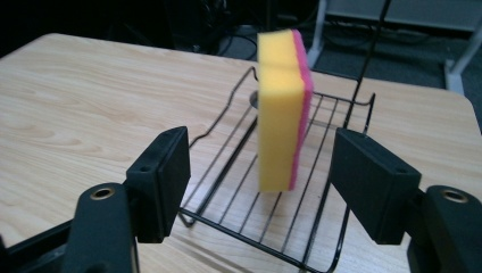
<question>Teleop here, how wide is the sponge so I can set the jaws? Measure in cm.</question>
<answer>2.9 cm.</answer>
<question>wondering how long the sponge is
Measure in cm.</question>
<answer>12.0 cm.</answer>
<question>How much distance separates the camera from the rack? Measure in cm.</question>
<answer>23.1 cm.</answer>
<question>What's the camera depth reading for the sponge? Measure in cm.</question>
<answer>13.6 cm.</answer>
